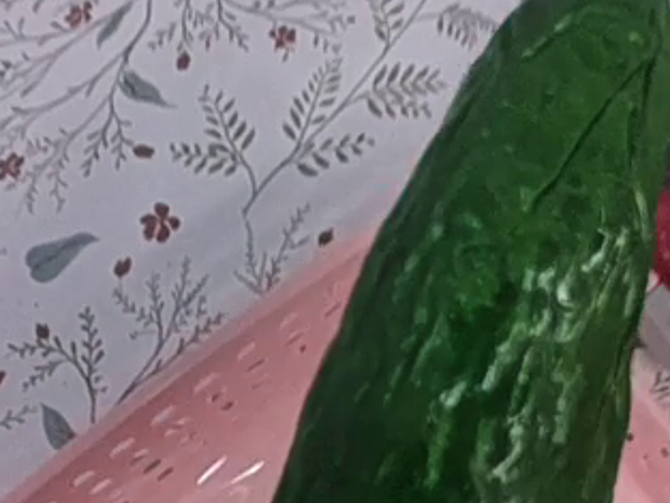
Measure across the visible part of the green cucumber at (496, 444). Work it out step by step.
Physical size ≈ 3.8 cm
Endpoints: (311, 389), (615, 480)
Size in pixels = √((615 - 311)² + (480 - 389)²) = 317 px
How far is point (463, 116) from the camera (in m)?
0.087
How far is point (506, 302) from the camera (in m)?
0.077
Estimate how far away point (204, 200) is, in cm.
29.1
